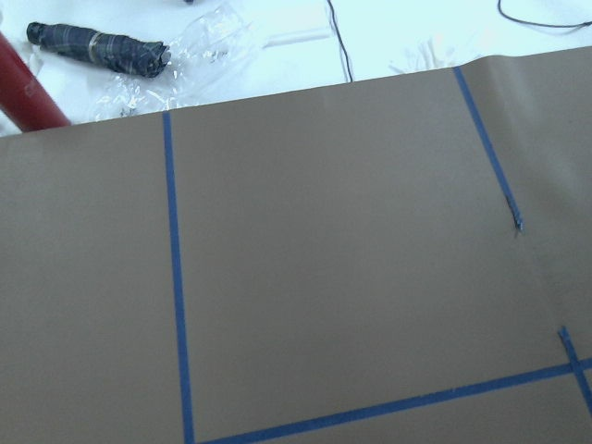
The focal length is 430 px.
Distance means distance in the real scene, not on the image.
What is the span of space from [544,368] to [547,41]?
1.910ft

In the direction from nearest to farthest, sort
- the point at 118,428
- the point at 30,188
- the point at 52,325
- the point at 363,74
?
the point at 118,428, the point at 52,325, the point at 30,188, the point at 363,74

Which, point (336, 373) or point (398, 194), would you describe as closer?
point (336, 373)

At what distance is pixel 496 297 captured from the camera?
0.47 metres

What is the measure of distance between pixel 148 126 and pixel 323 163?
23.2cm

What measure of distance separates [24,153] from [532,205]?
631 mm

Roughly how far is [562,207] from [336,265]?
0.28 meters

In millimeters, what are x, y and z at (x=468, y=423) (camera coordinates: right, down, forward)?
(171, 197, 426)

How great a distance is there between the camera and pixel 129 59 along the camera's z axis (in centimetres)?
67.7

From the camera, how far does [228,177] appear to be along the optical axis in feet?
1.74

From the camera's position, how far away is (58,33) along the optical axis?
70.4cm

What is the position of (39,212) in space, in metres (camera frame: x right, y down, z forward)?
(-0.306, -0.015, 0.510)

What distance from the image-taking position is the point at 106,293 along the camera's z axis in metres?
0.47

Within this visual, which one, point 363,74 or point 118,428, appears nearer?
point 118,428

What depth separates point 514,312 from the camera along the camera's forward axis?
46.8cm

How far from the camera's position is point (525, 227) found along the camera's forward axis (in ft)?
1.66

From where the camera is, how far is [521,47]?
29.05 inches

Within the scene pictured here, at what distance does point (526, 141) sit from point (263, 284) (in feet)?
1.26

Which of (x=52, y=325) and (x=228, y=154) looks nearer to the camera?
(x=52, y=325)

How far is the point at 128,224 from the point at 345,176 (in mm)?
266

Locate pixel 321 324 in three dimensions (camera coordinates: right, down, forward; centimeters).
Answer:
(2.7, 10.7, 46.2)

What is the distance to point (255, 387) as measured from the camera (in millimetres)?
437

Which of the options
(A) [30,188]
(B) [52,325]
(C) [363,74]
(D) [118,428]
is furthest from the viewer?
(C) [363,74]
